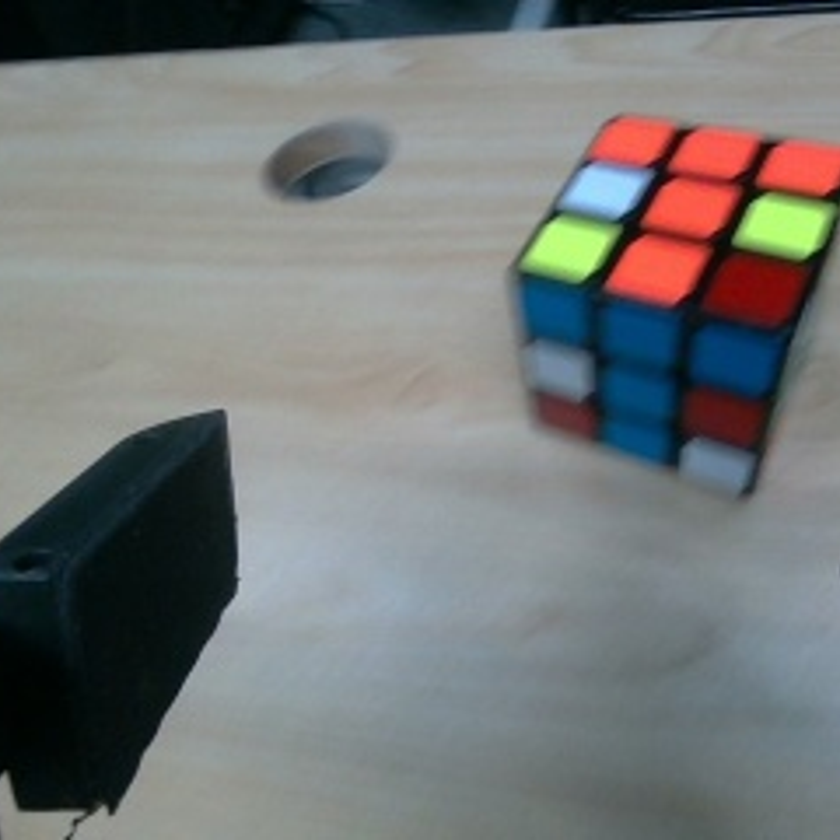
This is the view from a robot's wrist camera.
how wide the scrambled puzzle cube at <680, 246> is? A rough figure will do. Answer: roughly 2 inches
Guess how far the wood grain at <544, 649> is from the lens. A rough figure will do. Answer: roughly 6 inches
